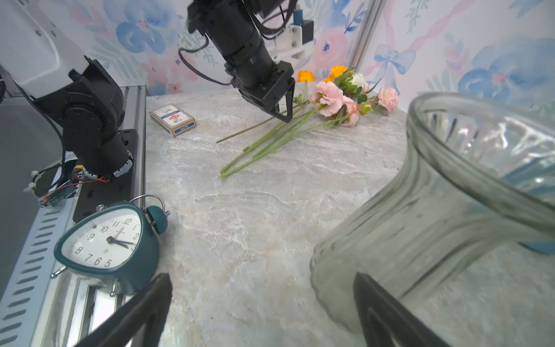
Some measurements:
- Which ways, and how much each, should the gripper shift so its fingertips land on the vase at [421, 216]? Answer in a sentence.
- The fingertips need to go 9.6 cm right, 1.4 cm up and 3.0 cm forward.
